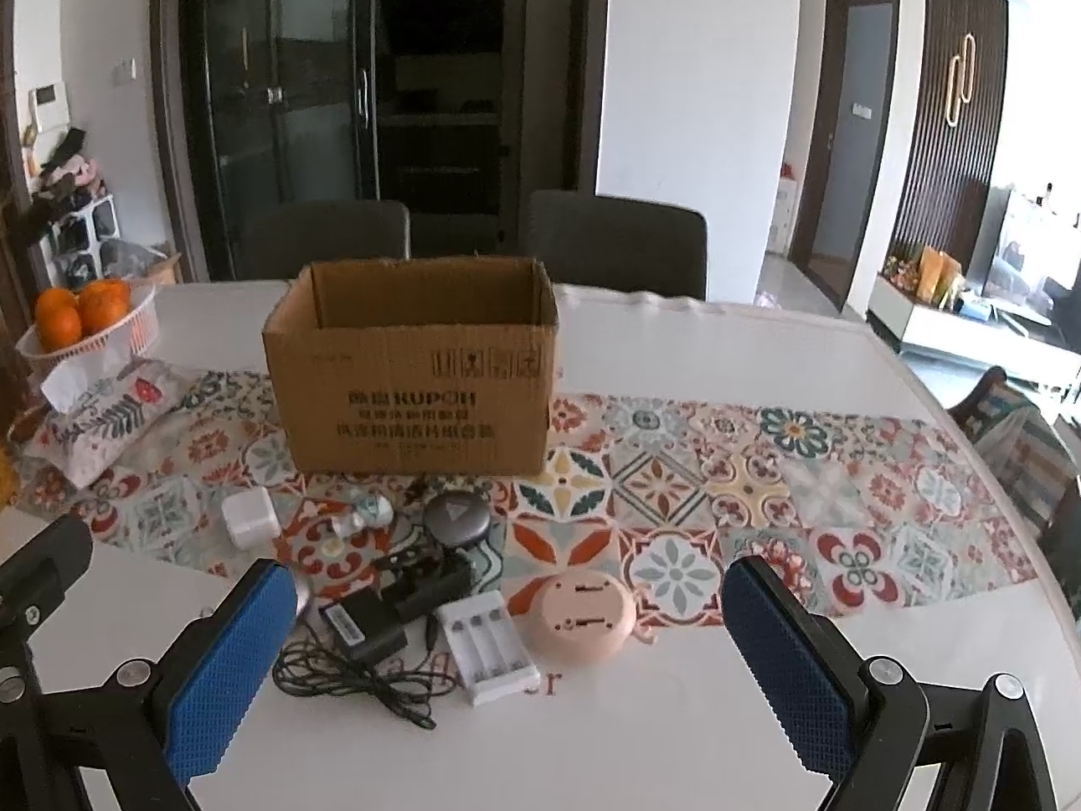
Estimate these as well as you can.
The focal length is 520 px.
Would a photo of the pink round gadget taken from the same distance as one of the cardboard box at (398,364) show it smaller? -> yes
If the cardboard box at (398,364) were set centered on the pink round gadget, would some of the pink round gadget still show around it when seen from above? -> no
